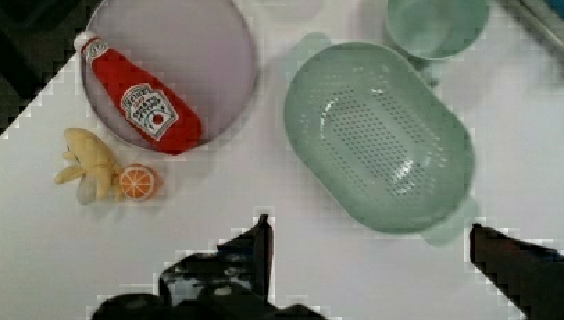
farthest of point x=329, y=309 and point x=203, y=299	point x=329, y=309
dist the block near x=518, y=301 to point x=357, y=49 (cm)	no block in view
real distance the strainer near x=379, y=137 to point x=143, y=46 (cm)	33
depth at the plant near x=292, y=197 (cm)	not in this picture
